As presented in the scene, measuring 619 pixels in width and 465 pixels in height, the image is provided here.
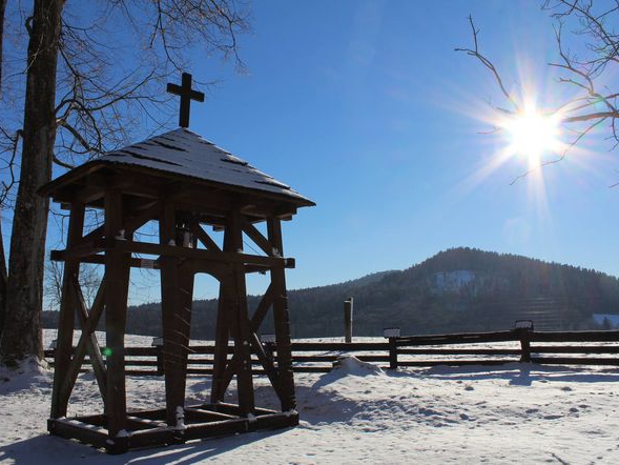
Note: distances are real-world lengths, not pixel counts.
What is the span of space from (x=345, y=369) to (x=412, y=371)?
3.06 metres

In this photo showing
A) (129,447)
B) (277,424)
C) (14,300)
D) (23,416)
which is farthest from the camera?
(14,300)

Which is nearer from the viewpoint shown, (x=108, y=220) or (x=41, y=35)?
(x=108, y=220)

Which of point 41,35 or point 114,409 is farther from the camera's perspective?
point 41,35

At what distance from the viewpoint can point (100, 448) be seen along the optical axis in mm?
6791

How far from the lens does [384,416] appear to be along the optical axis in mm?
8287

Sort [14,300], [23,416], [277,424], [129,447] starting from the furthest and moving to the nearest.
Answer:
[14,300]
[23,416]
[277,424]
[129,447]

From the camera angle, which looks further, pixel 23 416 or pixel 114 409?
pixel 23 416

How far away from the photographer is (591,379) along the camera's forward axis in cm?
1133

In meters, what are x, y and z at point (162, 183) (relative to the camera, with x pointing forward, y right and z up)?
(7.45, -1.83, 0.61)

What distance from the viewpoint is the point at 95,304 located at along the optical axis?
7142 millimetres

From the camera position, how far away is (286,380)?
8.29 metres

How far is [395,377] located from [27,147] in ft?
30.2

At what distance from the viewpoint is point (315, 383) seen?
10.6 meters

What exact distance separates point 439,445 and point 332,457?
46.7 inches

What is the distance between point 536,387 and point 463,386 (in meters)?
1.24

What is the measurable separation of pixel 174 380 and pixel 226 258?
5.50 feet

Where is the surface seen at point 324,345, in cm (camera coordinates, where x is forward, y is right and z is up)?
(1445, 36, -273)

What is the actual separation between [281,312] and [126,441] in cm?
282

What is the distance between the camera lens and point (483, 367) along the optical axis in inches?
551

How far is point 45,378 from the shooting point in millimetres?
11935

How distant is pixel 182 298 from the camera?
741 cm

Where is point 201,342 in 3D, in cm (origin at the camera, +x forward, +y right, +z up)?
(2535, -458, -465)
